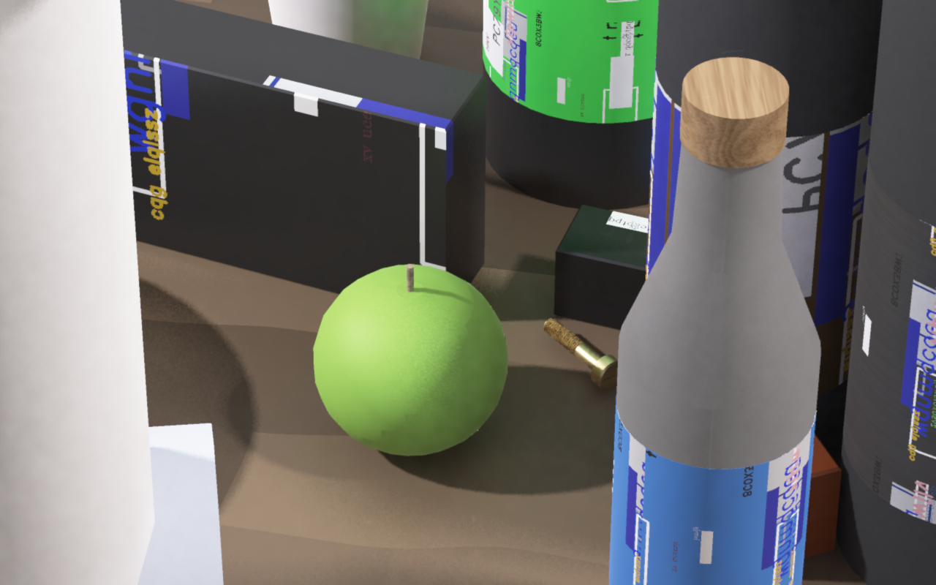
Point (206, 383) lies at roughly 1.28m from the camera.
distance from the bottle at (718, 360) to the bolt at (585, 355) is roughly 0.23m
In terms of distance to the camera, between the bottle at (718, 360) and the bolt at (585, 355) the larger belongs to the bolt.
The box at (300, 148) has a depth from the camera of 1.29m.
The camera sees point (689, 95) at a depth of 1.02m.
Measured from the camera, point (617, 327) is 1.31m away.
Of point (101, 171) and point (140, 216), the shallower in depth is point (101, 171).
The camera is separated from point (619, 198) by 1.36m.
